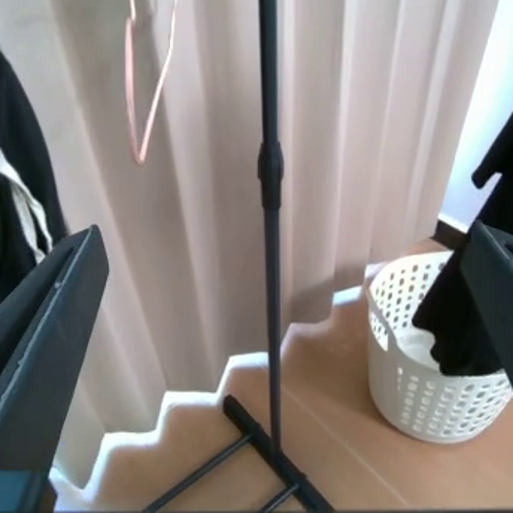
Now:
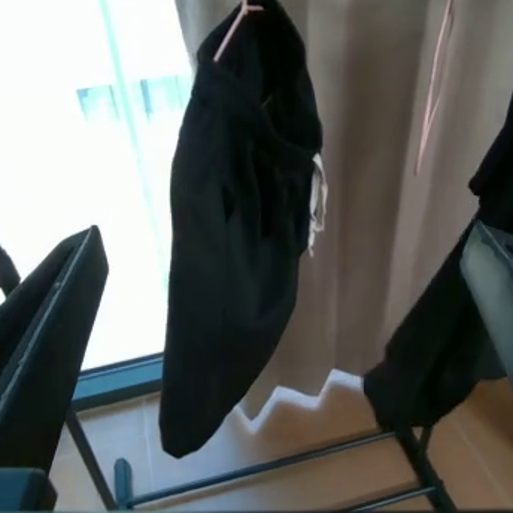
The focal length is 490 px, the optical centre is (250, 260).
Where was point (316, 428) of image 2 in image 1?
[165, 464]
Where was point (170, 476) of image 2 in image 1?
out of view
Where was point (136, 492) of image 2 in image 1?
out of view
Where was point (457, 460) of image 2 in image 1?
[314, 441]
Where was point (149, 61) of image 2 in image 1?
out of view
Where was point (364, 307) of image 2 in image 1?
[176, 316]
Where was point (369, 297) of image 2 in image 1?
[177, 304]
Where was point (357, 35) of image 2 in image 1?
out of view
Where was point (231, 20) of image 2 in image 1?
out of view
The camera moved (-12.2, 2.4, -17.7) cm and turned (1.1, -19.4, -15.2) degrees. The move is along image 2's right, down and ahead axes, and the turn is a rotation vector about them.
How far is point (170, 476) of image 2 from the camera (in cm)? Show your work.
Match in image 1: out of view, so can't triangulate
Estimated depth ≈ 127.6 cm
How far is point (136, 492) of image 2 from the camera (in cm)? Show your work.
Match in image 1: out of view, so can't triangulate
Estimated depth ≈ 125.5 cm
